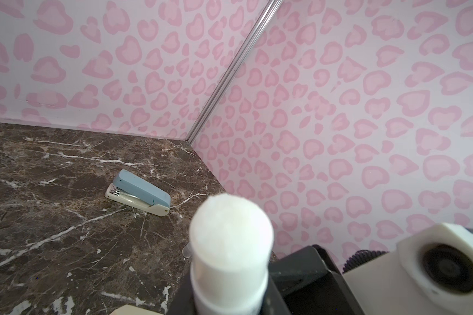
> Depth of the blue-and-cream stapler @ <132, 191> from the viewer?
430 mm
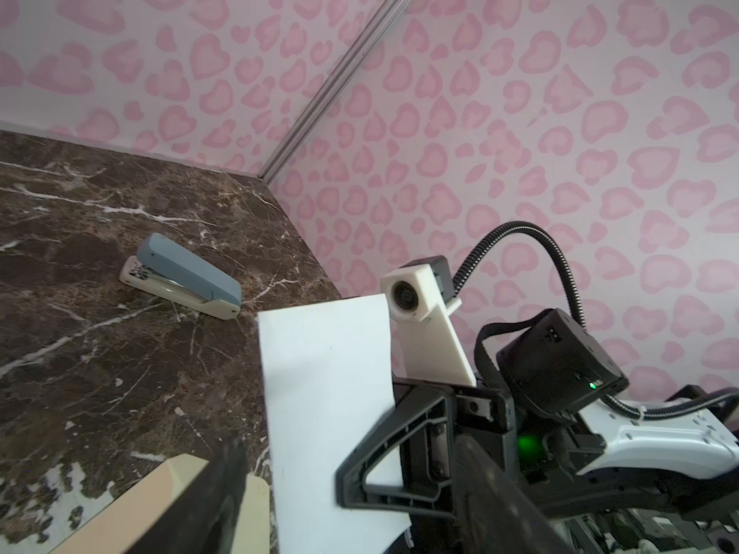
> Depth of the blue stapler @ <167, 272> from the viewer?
391 mm
